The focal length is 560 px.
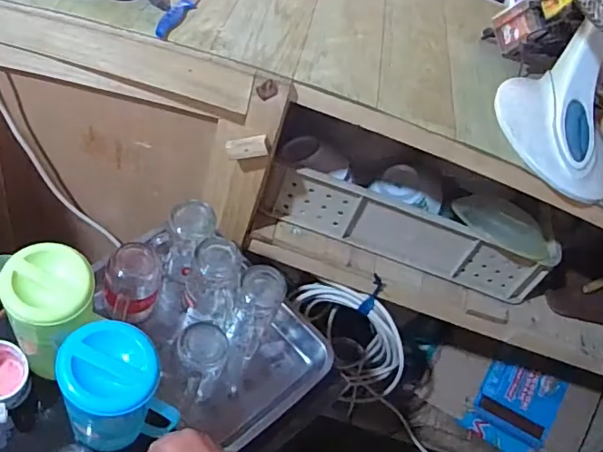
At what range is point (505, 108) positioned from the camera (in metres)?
0.88

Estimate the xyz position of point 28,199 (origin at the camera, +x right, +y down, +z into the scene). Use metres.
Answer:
(-0.580, -0.055, 1.097)

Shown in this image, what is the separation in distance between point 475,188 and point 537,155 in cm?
29.0

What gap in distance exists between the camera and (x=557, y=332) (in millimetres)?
1102

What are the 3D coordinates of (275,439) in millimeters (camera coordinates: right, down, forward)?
(-21, 294, 745)

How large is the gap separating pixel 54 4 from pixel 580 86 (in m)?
0.86

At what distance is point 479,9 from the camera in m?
1.14

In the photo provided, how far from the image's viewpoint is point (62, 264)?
59.3 cm

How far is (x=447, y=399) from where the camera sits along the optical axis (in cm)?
147.2

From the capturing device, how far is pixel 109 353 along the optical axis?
0.55m

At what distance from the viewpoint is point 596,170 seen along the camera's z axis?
0.82 m

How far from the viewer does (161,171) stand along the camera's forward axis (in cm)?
97.9

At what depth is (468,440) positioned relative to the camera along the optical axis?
1501mm

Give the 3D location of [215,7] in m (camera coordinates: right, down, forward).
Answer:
(-0.124, -0.347, 0.840)

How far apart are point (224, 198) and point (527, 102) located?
556mm
